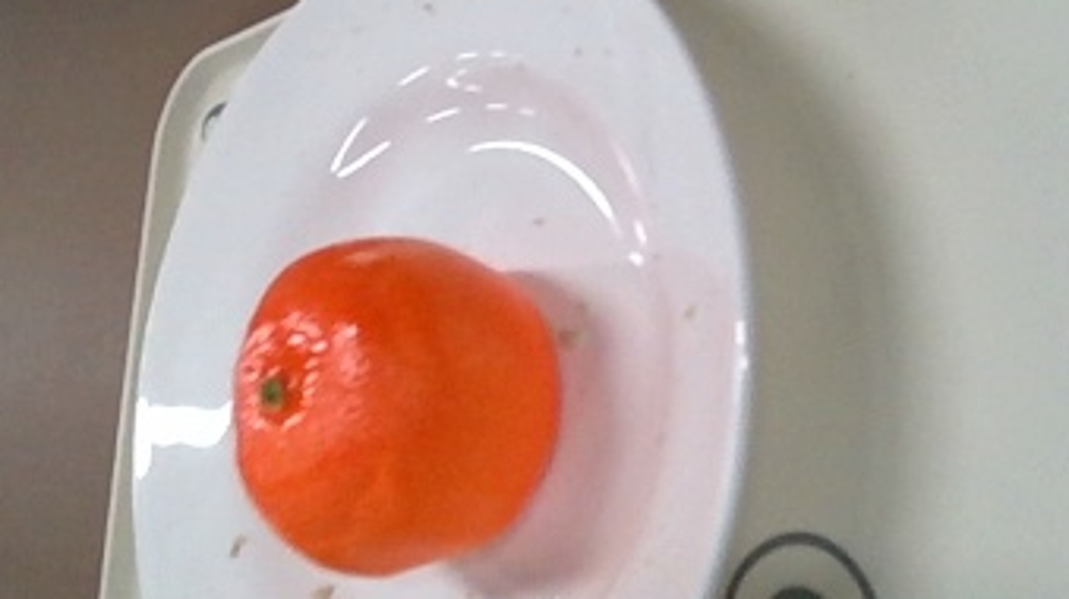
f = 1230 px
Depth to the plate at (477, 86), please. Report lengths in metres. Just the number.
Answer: 0.307
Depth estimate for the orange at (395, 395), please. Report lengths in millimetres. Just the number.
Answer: 240
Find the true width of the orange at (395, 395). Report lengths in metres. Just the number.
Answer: 0.070
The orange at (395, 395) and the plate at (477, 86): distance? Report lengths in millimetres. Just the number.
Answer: 96
